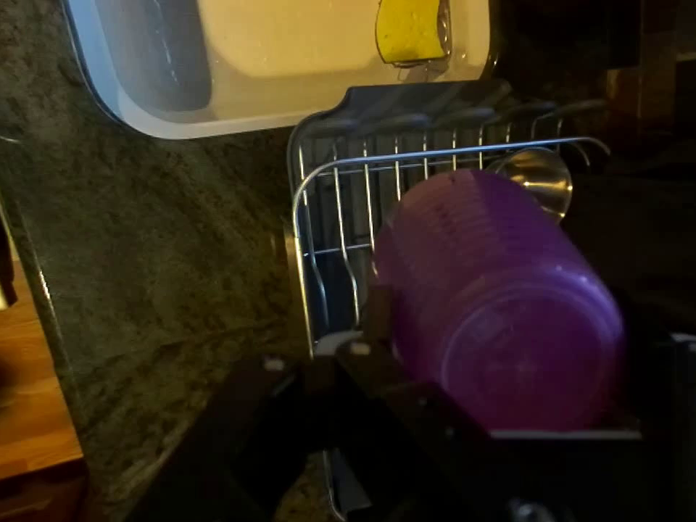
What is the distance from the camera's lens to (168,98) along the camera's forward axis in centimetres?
66.0

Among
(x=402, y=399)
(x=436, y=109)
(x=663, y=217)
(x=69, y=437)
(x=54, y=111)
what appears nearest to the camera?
(x=402, y=399)

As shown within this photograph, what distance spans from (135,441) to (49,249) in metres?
0.216

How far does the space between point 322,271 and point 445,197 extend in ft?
1.105

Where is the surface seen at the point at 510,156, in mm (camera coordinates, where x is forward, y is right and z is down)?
(487, 152, -98)

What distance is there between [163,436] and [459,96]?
0.469 meters

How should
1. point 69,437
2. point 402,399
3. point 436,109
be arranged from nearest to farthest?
point 402,399, point 436,109, point 69,437

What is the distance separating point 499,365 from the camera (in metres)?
0.137

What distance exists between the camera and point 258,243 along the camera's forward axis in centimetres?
55.5

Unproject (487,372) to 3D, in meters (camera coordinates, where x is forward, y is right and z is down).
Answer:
(0.137, 0.037, 0.029)

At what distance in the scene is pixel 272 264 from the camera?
0.564m

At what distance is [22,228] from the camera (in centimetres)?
50.0

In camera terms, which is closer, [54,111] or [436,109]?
[54,111]

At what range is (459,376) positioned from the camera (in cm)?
13.7

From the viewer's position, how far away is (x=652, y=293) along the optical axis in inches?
17.89

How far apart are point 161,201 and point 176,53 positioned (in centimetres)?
25.4

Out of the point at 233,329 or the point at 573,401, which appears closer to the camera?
the point at 573,401

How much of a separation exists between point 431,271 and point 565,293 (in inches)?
1.47

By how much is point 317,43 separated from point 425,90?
25.9cm

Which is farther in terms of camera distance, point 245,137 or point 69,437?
point 69,437

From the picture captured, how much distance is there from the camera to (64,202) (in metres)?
0.503

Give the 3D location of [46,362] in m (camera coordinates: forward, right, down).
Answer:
(1.513, -0.807, 0.274)

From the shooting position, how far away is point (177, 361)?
564mm
